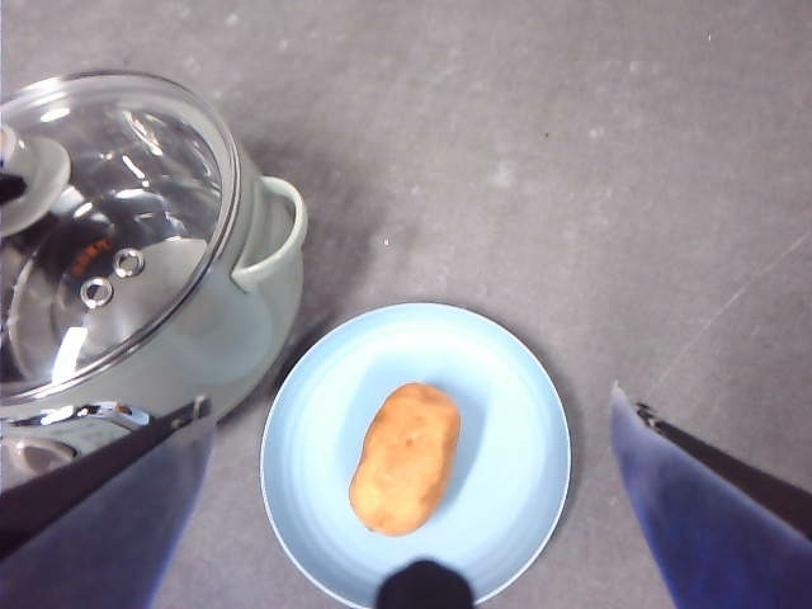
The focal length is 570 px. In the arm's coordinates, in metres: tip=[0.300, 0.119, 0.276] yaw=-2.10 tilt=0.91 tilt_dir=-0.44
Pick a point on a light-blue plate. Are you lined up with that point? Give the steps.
Light-blue plate: at (491, 525)
Going straight down, the gripper lands at: (459, 554)
Error right in the image ≈ 0.021 m
Error up in the image ≈ 0.016 m
Image right, in the arm's axes = (cos(yaw), sin(yaw)) = (cos(-2.10), sin(-2.10)) = (-0.505, -0.863)
Image up, in the arm's axes = (-sin(yaw), cos(yaw)) = (0.863, -0.505)
Move = error right * image right + error up * image up = 0.021 * (-0.505, -0.863) + 0.016 * (0.863, -0.505) = (0.003, -0.026) m
Target = tip + move = (0.300, 0.119) + (0.003, -0.026) = (0.303, 0.093) m
Distance to move = sqrt(0.003^2 + (-0.026)^2) = 0.026 m
Lined up (within 0.02 m)? 0.026 >= 0.02, so no
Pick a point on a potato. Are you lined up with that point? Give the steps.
Potato: at (401, 476)
Going straight down, the gripper lands at: (459, 554)
Error right in the image ≈ -0.030 m
Error up in the image ≈ 0.036 m
Image right, in the arm's axes = (cos(yaw), sin(yaw)) = (cos(-2.10), sin(-2.10)) = (-0.505, -0.863)
Image up, in the arm's axes = (-sin(yaw), cos(yaw)) = (0.863, -0.505)
Move = error right * image right + error up * image up = -0.030 * (-0.505, -0.863) + 0.036 * (0.863, -0.505) = (0.046, 0.008) m
Target = tip + move = (0.300, 0.119) + (0.046, 0.008) = (0.346, 0.127) m
Distance to move = sqrt(0.046^2 + 0.008^2) = 0.047 m
Lined up (within 0.02 m)? 0.047 >= 0.02, so no
